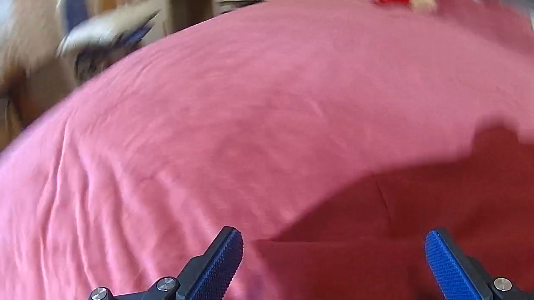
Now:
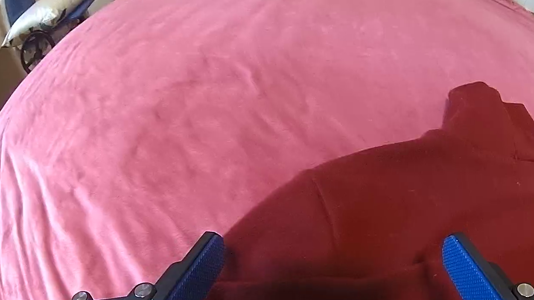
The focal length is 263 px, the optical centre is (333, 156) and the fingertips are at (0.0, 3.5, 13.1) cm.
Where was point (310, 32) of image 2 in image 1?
[363, 79]
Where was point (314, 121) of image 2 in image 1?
[371, 144]
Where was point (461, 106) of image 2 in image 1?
[484, 142]
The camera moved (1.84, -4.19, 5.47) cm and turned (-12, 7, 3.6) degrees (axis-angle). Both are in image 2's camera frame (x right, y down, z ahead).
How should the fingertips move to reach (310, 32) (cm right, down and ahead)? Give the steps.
Match in image 1: (363, 79)
Lens distortion: too large to triangulate
Depth by eye ≈ 30.4 cm
Right of the camera ≈ -2.9 cm
Down from the camera ≈ -15.7 cm
From the fingertips = (right, down, depth) - fingertips = (-2.9, -15.7, 30.4) - (0.0, 3.5, 13.1) = (-2.9, -19.2, 17.3) cm
Between the fingers? no
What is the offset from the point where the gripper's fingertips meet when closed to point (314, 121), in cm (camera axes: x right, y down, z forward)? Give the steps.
Match in image 1: (371, 144)
Lens distortion: small
Without the rotation = (371, 144) rotated by (12, -7, -3.6) degrees = (337, 86)
Parallax in y = 86 - 121 = -35 px
Pixels from centre = 86 - 156 = -70 px
Depth = (focal length × move down - pixels from centre × move ahead) / parallax = (263 × (-4.19) - (-70) × 5.47) / (-35) = (-1101.97 - (-382.9)) / (-35) = -719.07 / (-35) = 20.5 cm
Right of the camera = (x - centre x) × depth / focal length = (314 - 333) × 20.5 / 263 = -1.5 cm
Down from the camera = (y - centre y) × depth / focal length = (121 - 156) × 20.5 / 263 = -2.7 cm
From the fingertips = (right, down, depth) - fingertips = (-1.5, -2.7, 20.5) - (0.0, 3.5, 13.1) = (-1.5, -6.2, 7.4) cm
Between the fingers? no
